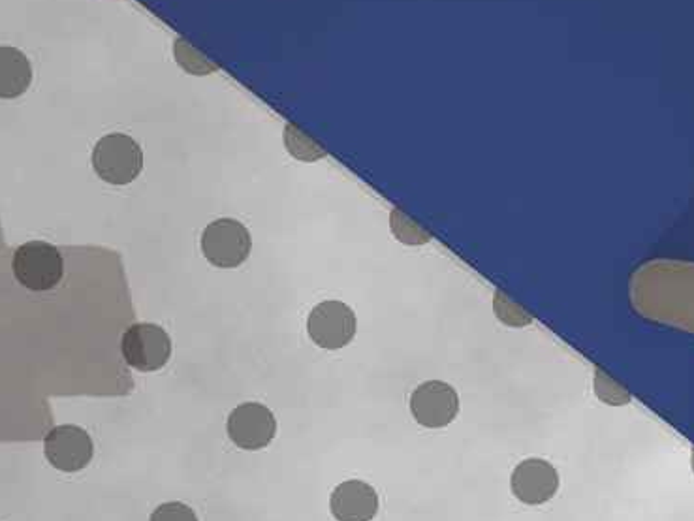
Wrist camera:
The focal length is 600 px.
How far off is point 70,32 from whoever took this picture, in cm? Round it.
16
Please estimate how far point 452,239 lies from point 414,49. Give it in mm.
270
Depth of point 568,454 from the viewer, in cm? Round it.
17
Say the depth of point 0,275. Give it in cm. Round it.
16
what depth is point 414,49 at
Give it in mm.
841
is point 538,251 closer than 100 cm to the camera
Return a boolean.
true
